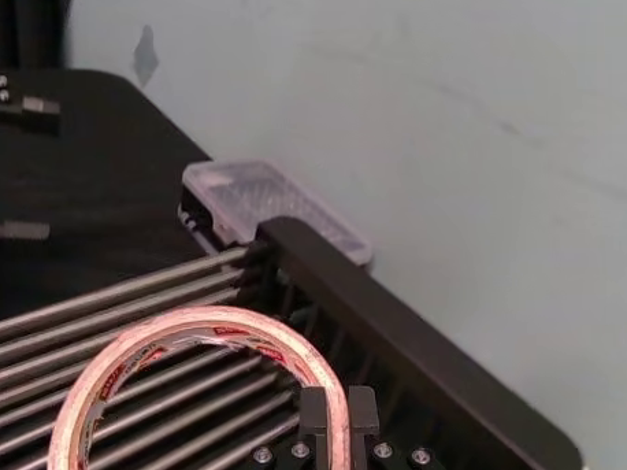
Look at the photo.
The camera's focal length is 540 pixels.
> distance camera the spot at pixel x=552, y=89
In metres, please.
Depth: 0.298m.
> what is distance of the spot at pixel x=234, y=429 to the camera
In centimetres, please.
It's roughly 29.9cm from the lens.
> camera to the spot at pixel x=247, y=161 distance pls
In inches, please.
Close to 19.6in.
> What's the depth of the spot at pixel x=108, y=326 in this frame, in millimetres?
Somewhere near 293mm.
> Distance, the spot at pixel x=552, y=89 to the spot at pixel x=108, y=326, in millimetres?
The distance is about 277mm.
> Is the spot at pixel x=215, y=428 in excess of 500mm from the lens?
nope
